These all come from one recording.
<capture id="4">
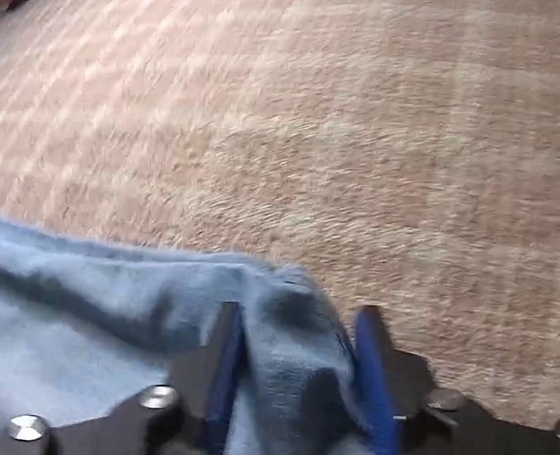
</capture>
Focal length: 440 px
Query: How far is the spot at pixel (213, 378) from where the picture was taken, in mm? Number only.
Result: 85
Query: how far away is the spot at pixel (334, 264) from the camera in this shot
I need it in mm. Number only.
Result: 166
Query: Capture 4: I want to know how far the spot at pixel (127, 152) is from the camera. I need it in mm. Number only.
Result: 235
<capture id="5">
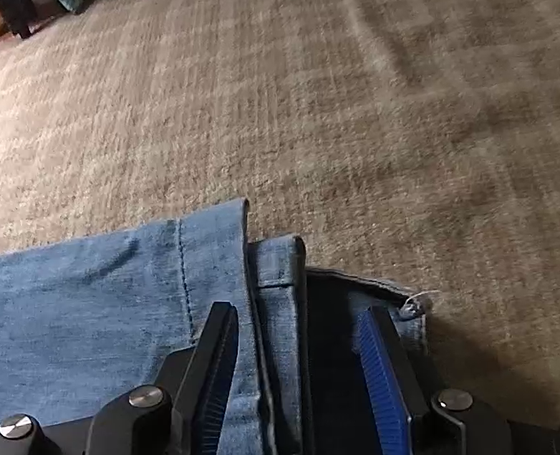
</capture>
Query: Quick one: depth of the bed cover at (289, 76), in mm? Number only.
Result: 275
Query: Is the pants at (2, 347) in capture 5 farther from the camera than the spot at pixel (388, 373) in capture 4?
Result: yes
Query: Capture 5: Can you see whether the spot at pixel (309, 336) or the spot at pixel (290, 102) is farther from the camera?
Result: spot at pixel (290, 102)
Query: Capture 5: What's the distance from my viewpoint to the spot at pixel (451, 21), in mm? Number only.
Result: 278
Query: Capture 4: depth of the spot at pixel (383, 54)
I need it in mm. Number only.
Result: 207
